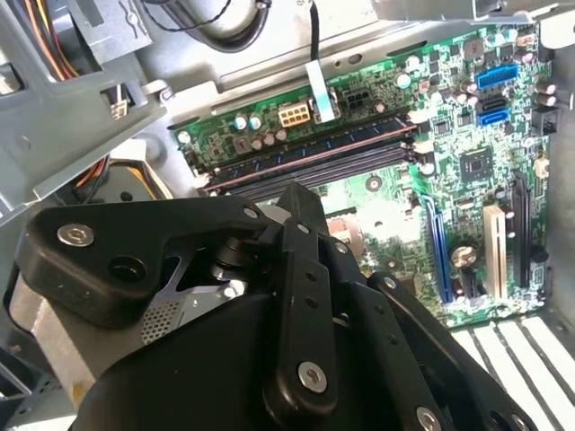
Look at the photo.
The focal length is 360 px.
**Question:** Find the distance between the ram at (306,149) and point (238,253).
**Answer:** It comes to 12.8 centimeters.

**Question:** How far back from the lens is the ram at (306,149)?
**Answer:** 22.4 centimeters, roughly.

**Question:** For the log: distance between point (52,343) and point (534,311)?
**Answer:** About 36.6 centimeters.

